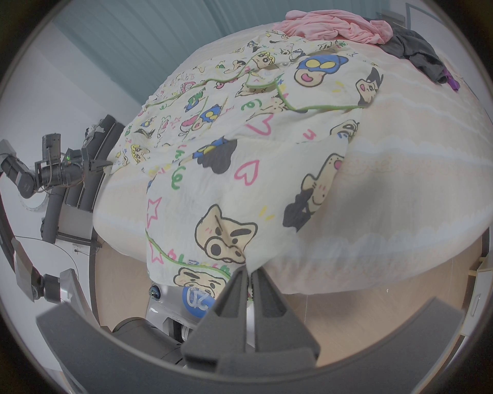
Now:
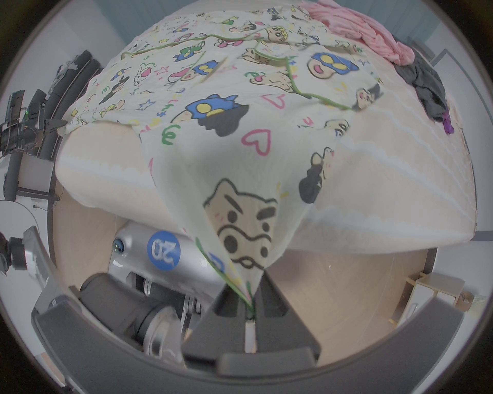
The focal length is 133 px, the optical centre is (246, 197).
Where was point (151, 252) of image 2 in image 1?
[186, 299]
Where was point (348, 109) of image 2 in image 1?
[353, 107]
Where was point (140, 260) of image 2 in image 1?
[176, 307]
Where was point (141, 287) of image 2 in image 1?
[178, 334]
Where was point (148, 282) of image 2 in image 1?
[186, 328]
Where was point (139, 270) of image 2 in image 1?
[175, 316]
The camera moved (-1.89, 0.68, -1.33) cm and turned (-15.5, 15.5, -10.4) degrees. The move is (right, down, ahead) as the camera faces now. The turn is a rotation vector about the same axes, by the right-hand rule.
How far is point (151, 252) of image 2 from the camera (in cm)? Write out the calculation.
Match in image 1: (186, 299)
Lens distortion: too large to triangulate
Estimated depth ≈ 27.0 cm
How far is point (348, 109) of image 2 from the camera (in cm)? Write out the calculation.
Match in image 1: (353, 107)
Lens distortion: too large to triangulate
Estimated depth ≈ 10.6 cm
